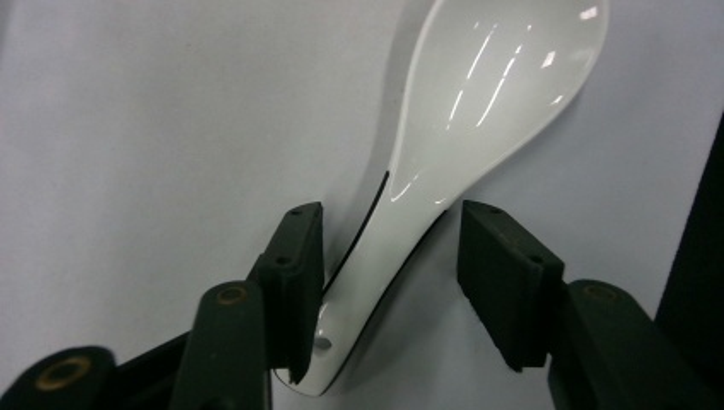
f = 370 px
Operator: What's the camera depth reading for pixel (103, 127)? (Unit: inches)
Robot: 5
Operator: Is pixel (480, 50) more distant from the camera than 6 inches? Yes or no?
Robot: No
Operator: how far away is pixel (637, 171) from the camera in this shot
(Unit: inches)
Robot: 4
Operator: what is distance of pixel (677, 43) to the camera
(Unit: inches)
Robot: 4
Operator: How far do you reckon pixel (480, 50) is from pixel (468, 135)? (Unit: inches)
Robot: 1
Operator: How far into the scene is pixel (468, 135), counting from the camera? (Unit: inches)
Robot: 4
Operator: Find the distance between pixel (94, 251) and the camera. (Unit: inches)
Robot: 5
